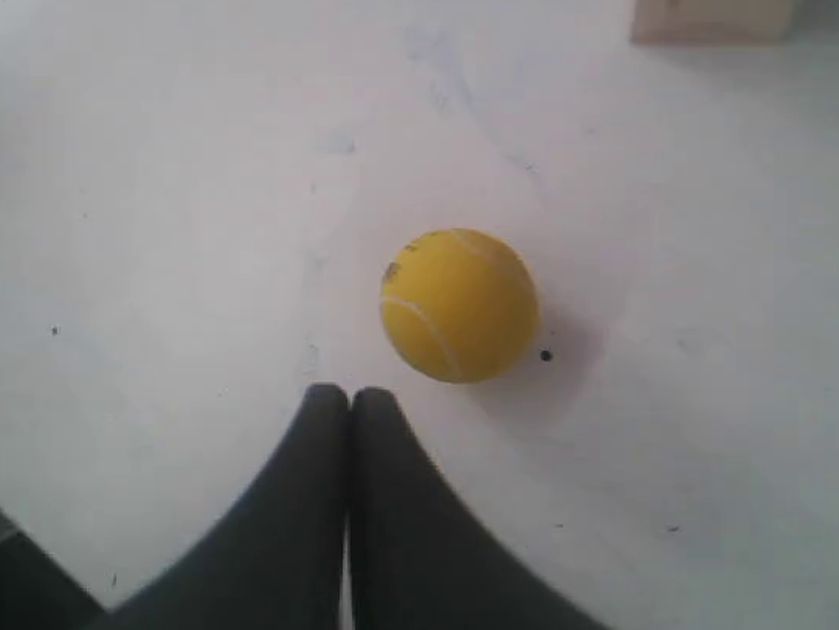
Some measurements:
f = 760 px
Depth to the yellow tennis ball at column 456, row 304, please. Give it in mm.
approx. 266 mm
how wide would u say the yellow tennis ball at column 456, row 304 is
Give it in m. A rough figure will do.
approx. 0.06 m
